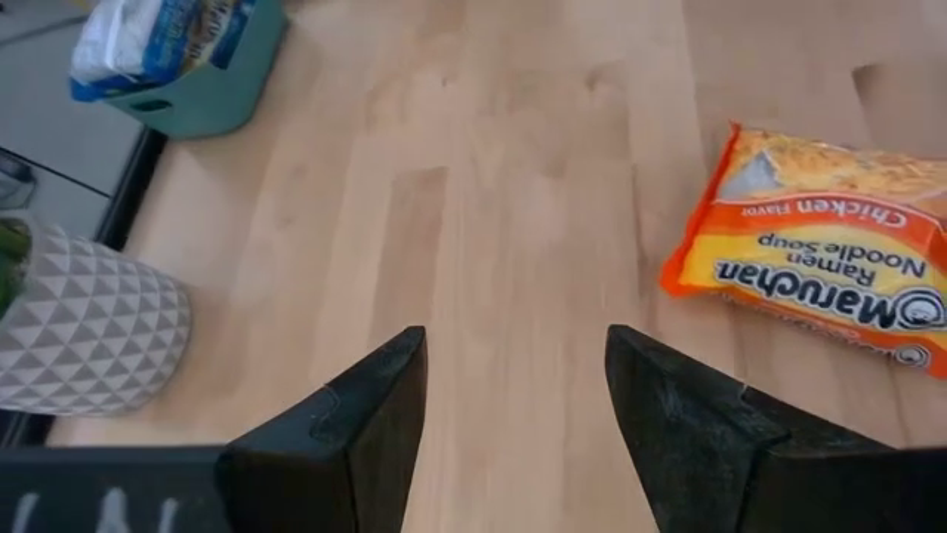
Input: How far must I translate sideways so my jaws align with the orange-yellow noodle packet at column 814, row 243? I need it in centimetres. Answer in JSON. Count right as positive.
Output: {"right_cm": 16.2}
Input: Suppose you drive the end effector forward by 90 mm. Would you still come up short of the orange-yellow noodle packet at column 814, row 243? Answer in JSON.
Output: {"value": true}
